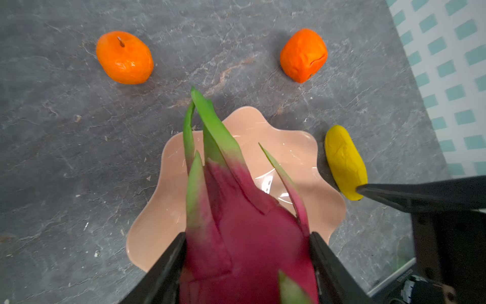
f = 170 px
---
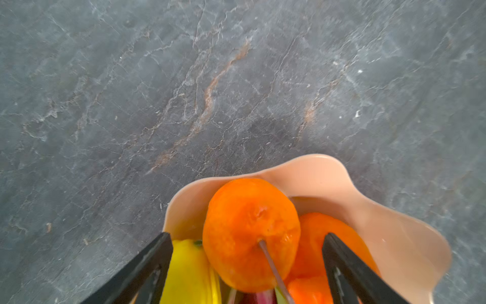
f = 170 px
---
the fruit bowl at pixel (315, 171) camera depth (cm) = 13
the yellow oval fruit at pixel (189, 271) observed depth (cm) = 10
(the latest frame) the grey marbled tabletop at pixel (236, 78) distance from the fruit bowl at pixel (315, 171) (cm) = 13
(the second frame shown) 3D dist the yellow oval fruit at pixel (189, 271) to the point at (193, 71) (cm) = 17
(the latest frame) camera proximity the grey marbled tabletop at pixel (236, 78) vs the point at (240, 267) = point at (240, 267)
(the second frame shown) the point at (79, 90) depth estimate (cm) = 18
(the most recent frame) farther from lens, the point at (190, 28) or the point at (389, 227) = point at (190, 28)
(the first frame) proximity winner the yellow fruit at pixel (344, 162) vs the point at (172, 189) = point at (172, 189)
